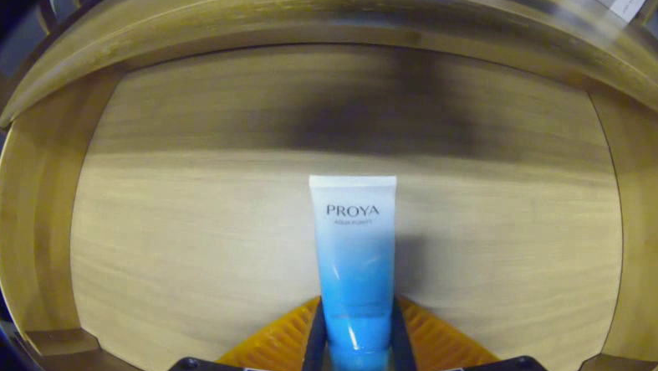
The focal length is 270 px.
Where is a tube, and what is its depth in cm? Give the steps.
Position in the image: (352, 198)
Endpoints: (320, 279), (393, 280)
Span in pixels = sqrt((393 - 320)^2 + (280 - 279)^2) = 73 px
True span: about 3.0 cm
Depth = focal length * true span / span in pixels = 270 * 3.0 / 73 = 11.1 cm
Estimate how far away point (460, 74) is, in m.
0.160
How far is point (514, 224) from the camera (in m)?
0.139
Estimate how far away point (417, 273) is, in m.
0.131
